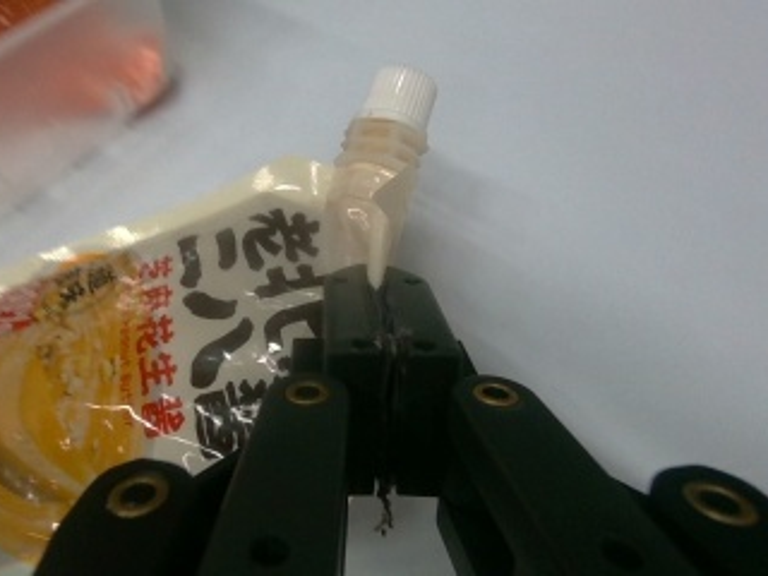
Tell me the distance from the viewpoint to the small white cap.
(1) 80 millimeters
(2) 117 millimeters
-> (2) 117 millimeters
Tell me how wide the small white cap is. A rough figure will do.
-> 14 millimeters.
